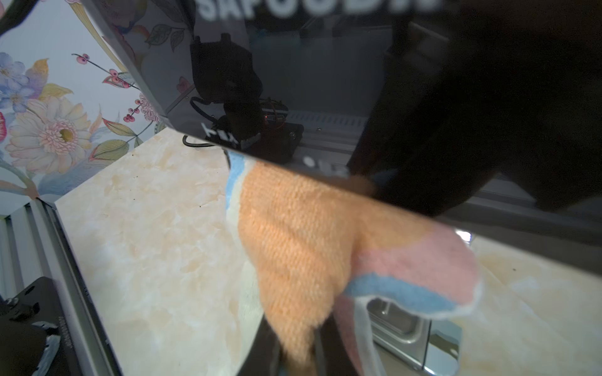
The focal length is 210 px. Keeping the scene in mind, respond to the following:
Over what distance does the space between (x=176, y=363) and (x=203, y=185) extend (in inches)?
8.47

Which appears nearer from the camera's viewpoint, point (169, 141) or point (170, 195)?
point (170, 195)

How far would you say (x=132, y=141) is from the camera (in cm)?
48.7

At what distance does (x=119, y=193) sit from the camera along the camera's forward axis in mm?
366

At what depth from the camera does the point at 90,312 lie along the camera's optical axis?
0.813ft

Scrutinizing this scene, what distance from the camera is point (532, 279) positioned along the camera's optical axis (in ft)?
0.625

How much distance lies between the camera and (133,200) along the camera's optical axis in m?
0.351

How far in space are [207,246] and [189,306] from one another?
0.065 meters

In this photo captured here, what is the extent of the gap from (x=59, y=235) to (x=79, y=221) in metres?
0.032

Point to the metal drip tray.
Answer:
(407, 325)

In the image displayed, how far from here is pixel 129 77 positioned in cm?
44.2

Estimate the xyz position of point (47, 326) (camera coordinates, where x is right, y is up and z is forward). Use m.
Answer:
(-0.266, -0.148, 0.227)

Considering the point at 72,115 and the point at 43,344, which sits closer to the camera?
the point at 43,344

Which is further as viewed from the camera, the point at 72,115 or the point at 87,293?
the point at 72,115

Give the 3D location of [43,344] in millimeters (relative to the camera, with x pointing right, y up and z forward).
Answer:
(-250, -154, 210)

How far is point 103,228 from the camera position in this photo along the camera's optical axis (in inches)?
12.68

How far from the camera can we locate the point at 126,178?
1.276 ft

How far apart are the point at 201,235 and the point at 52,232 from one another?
0.878ft
